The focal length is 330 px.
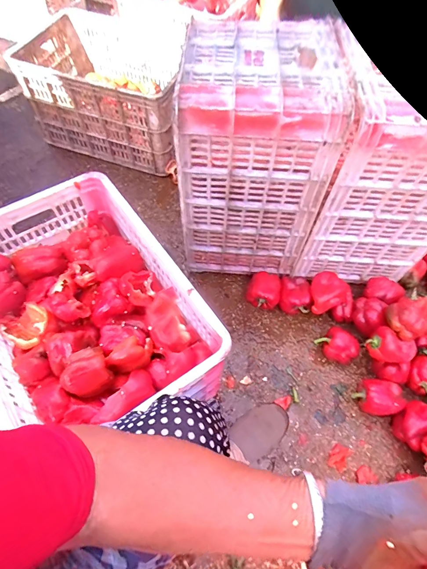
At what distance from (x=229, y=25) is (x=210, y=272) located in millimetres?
567

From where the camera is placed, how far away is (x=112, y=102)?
0.978 m

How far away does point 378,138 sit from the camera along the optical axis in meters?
0.545

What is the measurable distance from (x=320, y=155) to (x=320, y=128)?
50mm

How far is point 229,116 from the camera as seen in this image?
21.60 inches

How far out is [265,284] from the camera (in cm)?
85.5

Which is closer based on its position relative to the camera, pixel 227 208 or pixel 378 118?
pixel 378 118

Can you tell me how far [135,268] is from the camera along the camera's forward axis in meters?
0.727

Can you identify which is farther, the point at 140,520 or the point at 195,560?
the point at 195,560

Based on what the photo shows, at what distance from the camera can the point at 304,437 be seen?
2.453ft

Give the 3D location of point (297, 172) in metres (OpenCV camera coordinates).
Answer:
(0.159, -0.213, 0.635)

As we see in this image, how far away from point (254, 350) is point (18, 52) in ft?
3.484

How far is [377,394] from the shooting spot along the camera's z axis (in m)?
0.742

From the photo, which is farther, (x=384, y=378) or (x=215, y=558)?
(x=384, y=378)

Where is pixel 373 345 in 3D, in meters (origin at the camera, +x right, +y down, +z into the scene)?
(0.364, 0.139, 0.758)

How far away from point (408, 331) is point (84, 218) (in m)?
0.800

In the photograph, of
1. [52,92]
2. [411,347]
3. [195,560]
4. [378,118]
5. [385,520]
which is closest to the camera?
[385,520]

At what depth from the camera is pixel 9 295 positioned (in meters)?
0.658

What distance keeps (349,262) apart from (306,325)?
19.9 cm

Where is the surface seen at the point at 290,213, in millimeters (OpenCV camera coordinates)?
(168, -154, 726)

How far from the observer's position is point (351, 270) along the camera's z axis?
0.888m

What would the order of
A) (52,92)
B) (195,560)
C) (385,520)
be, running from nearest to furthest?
(385,520), (195,560), (52,92)

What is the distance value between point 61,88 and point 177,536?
1153 millimetres
